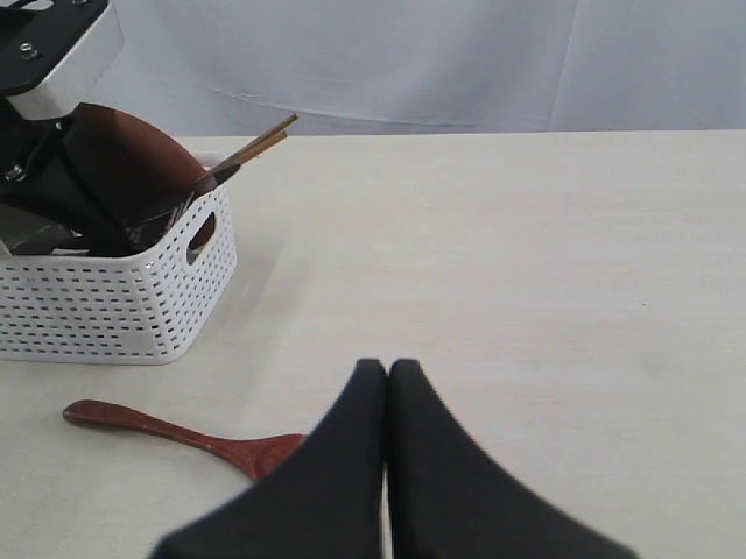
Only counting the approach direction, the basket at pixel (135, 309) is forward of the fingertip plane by 22.3 cm.
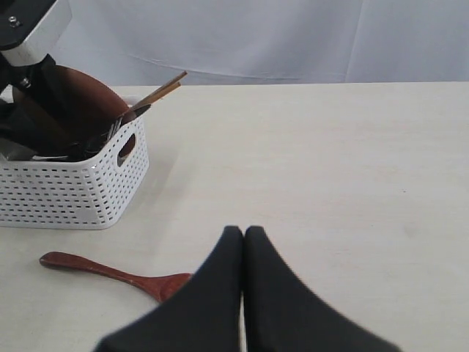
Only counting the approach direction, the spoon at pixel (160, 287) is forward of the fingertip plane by 15.8 cm.
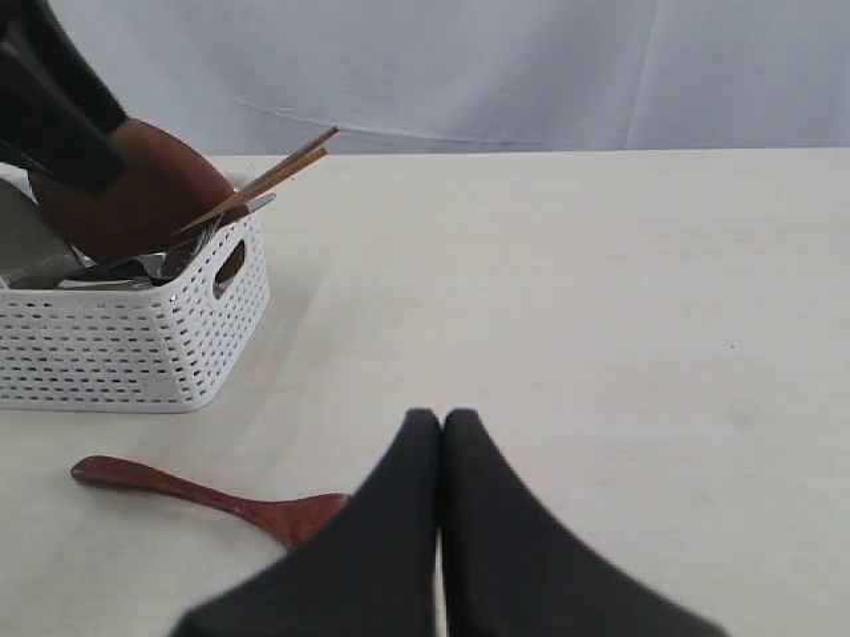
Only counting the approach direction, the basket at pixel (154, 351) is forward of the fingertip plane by 22.3 cm.
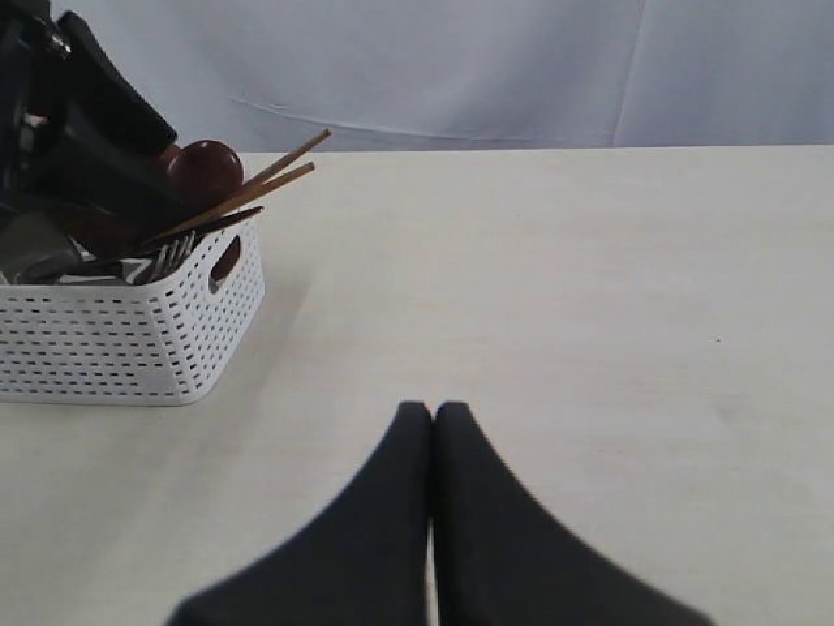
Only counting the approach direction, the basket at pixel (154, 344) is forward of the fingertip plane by 22.4 cm.
